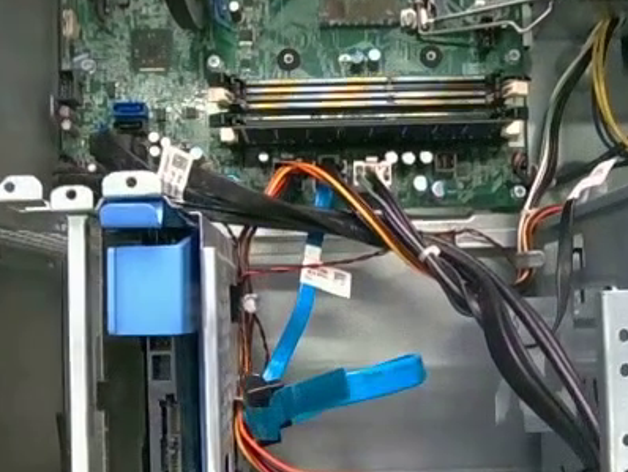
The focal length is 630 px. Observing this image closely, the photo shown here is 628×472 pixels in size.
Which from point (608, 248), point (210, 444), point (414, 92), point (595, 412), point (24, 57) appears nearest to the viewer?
point (210, 444)

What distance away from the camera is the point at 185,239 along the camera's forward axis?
0.195m

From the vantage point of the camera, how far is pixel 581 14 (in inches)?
12.78

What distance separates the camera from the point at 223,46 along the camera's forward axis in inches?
13.35

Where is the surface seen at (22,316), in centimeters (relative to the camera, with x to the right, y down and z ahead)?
(-13.3, 3.7, 28.3)

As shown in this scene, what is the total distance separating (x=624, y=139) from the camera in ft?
0.986

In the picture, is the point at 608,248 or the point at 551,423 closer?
the point at 551,423

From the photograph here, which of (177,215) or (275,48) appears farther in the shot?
(275,48)

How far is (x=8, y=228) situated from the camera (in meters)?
0.222

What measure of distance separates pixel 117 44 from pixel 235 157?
0.087 meters

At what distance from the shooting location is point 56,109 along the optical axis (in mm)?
324

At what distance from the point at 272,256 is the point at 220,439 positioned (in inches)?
6.20

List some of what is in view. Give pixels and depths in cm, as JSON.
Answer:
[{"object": "disk", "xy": [152, 303], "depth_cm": 18.3}, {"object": "drive cage", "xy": [78, 382], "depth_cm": 18.3}]

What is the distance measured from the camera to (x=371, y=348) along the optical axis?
0.338m

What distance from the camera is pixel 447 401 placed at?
0.334 m

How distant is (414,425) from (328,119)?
0.551ft

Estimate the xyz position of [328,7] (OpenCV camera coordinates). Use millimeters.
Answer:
(8, -120, 340)
